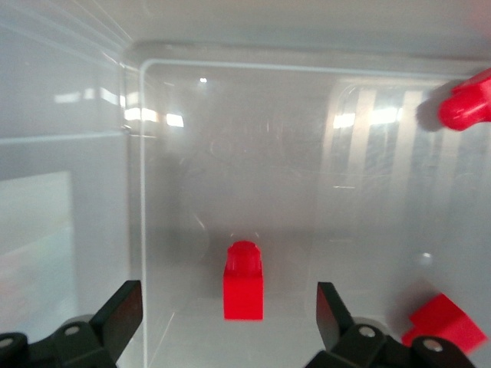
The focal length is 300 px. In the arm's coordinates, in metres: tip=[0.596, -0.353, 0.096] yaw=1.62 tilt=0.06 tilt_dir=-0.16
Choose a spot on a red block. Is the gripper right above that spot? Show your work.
Red block: at (244, 280)
Going straight down, the gripper lands at: (235, 254)
Error right in the picture ~ 0.006 m
Error up in the picture ~ -0.016 m
Picture right, in the arm's axes = (cos(yaw), sin(yaw)) = (cos(1.62), sin(1.62)) = (-0.049, 0.999)
Picture up, in the arm's axes = (-sin(yaw), cos(yaw)) = (-0.999, -0.049)
Move = error right * picture right + error up * picture up = 0.006 * (-0.049, 0.999) + (-0.016) * (-0.999, -0.049) = (0.016, 0.007) m
Target = tip + move = (0.596, -0.353) + (0.016, 0.007) = (0.612, -0.346) m
Distance to move = sqrt(0.016**2 + 0.007**2) = 0.017 m
Lined up (within 0.02 m)? 0.017 < 0.02, so yes
